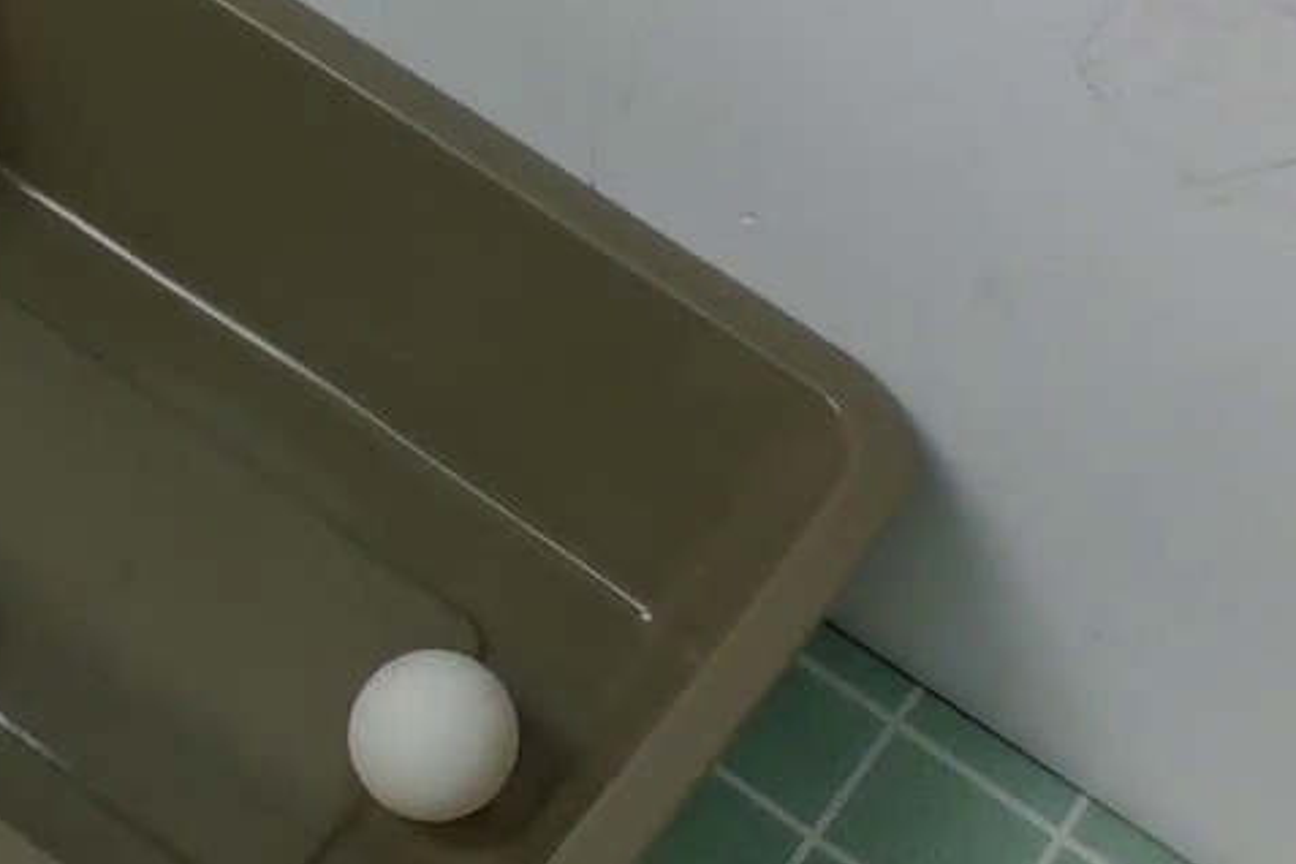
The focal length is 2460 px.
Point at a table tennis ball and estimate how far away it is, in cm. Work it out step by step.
Position in the image: (430, 710)
Endpoints: (433, 650), (433, 821)
Apparent size = 821 - 650 = 171 px
Real size ≈ 3.9 cm
Depth = focal length * real size / apparent size = 2460 * 3.9 / 171 = 56.1 cm
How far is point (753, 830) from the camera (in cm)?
60.3
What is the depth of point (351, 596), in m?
0.622
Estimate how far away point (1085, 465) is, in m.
0.554
